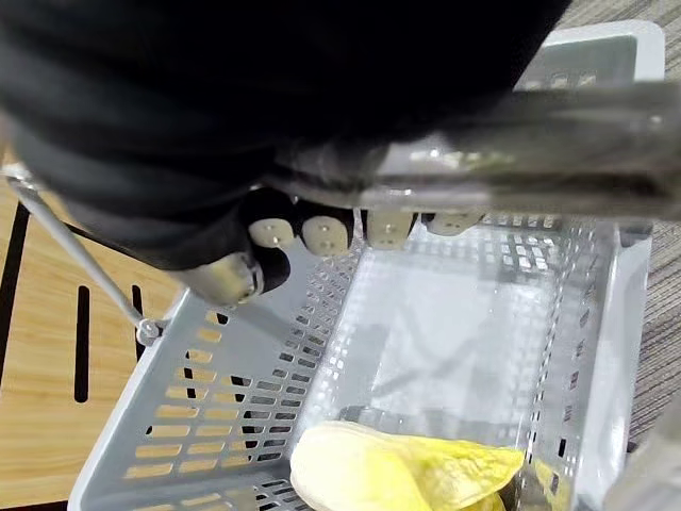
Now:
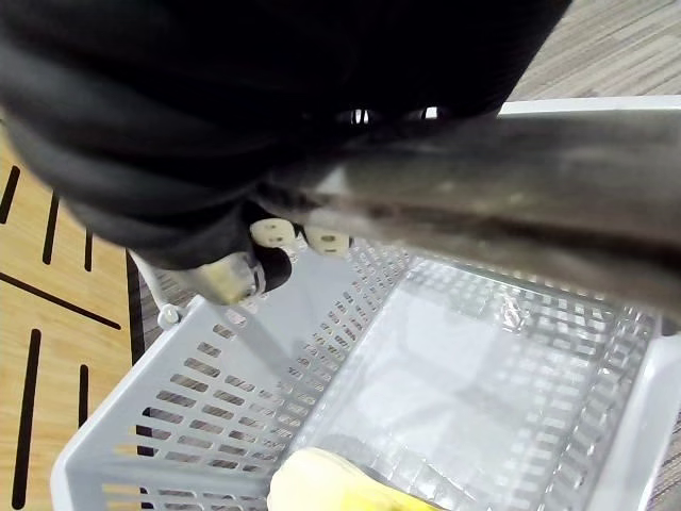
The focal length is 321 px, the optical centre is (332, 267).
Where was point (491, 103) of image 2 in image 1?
on the gripper
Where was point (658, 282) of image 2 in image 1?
on the gripper
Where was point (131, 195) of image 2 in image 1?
on the gripper
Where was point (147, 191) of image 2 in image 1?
on the gripper
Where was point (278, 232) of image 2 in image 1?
on the gripper
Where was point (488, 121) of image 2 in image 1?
on the gripper
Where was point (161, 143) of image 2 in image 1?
on the gripper
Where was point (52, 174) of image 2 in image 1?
on the gripper
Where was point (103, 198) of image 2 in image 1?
on the gripper
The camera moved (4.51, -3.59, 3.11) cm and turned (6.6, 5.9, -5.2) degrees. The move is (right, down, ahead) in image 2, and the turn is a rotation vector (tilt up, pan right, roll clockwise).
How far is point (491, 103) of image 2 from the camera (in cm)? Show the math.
Match in image 1: it moves with the camera, so can't triangulate
Depth by eye ≈ 6.0 cm
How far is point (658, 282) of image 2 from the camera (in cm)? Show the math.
Match in image 1: it moves with the camera, so can't triangulate
Depth by eye ≈ 3.5 cm
